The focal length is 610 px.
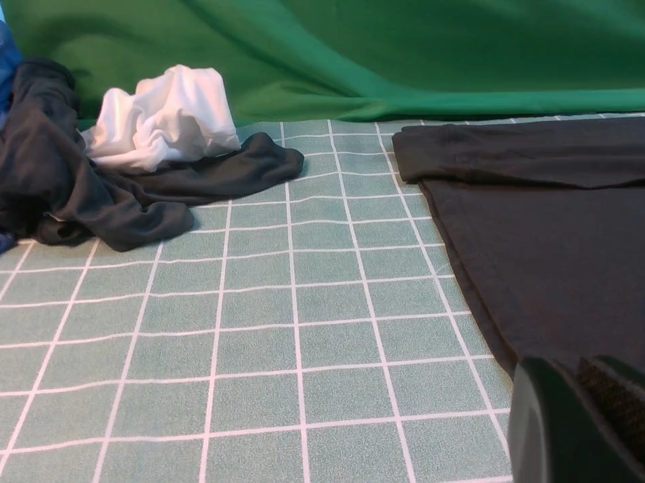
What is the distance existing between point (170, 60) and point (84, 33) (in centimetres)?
8.1

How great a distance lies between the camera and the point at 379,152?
1.878ft

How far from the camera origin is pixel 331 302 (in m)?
0.386

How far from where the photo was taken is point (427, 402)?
1.029ft

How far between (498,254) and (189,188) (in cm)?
24.7

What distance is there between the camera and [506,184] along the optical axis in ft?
1.675

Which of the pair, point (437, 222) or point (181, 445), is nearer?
point (181, 445)

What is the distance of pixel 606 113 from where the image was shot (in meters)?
0.636

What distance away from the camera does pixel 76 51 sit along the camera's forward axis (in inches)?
23.55

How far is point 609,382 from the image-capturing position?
0.326 ft

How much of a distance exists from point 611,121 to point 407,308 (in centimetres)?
37.1

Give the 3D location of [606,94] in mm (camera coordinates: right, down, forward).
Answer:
(298, -155, 637)

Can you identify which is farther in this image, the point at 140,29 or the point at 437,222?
the point at 140,29

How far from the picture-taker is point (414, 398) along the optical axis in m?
0.316

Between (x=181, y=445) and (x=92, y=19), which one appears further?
(x=92, y=19)

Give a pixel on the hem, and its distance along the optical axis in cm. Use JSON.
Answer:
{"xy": [484, 316], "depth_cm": 37.0}

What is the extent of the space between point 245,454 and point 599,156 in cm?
41.1

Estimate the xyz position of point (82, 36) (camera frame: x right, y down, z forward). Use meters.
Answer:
(-0.230, -0.197, 0.591)
